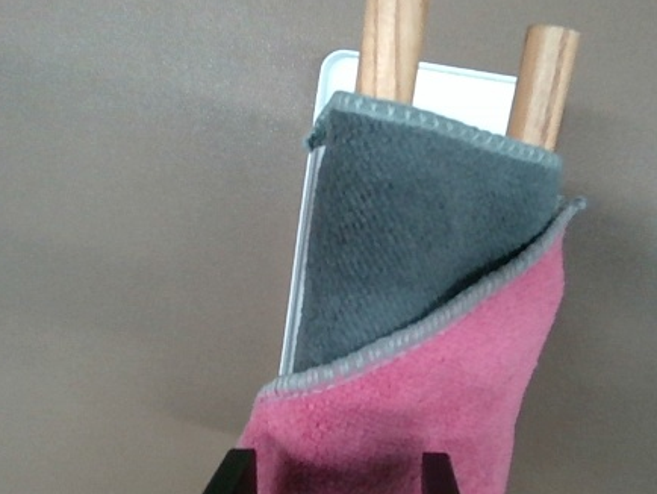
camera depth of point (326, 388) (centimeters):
14.7
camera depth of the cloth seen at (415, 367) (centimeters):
14.8
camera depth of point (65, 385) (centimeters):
31.0
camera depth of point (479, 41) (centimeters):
26.1
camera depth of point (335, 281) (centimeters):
15.2
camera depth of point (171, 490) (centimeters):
31.2
